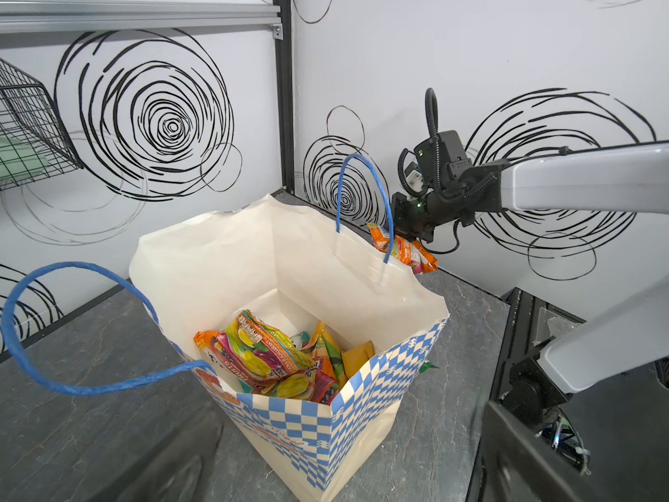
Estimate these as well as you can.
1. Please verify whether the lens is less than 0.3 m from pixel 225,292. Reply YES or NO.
NO
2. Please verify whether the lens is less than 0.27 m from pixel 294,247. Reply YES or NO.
NO
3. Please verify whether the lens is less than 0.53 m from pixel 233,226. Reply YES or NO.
YES
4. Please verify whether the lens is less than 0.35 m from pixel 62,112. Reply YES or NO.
NO
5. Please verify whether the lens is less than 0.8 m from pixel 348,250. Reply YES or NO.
YES
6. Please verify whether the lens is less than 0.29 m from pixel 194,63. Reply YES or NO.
NO
